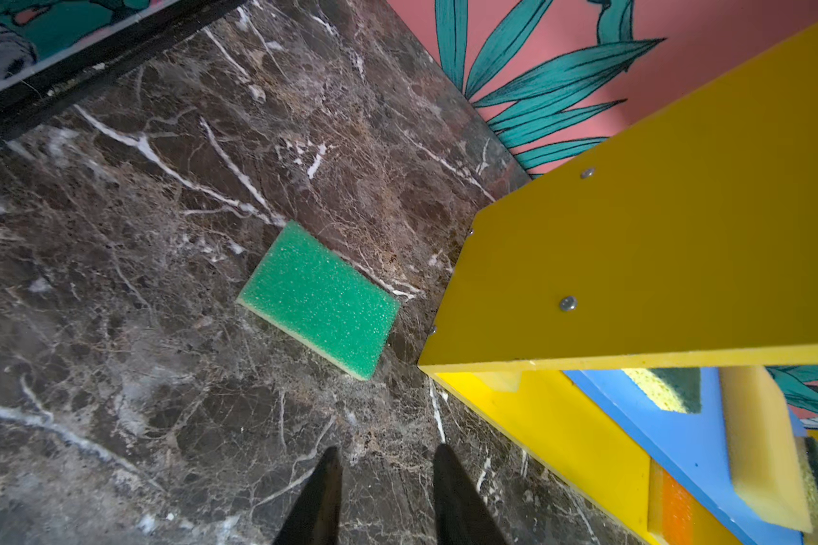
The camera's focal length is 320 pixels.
the green sponge at (306, 292) breadth = 6.8 cm.
camera range to the yellow sponge at (766, 477) = 24.8 cm.
sensor-to-green sponge at (306, 292) distance = 24.2 cm.
the green sponge at (306, 292) end-to-end length = 11.3 cm.
dist the green sponge at (306, 292) to the blue board at (683, 439) = 29.5 cm.
